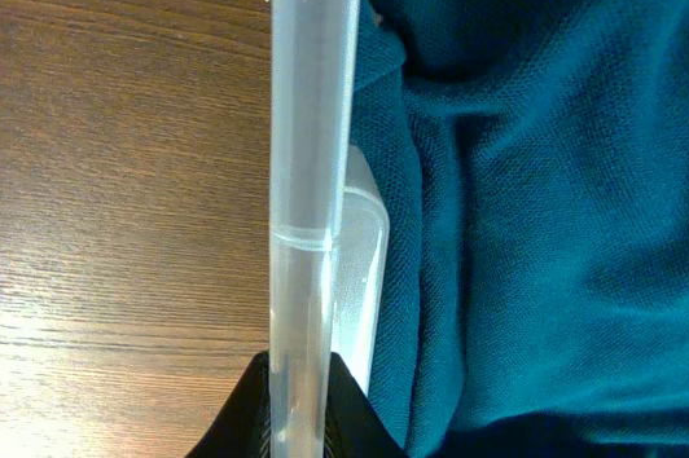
relative position of the teal garment near (535, 108) wrt fingertips in gripper coords
Report lengths in meters. Answer: 0.100 m to the right; 0.039 m up; 0.111 m forward
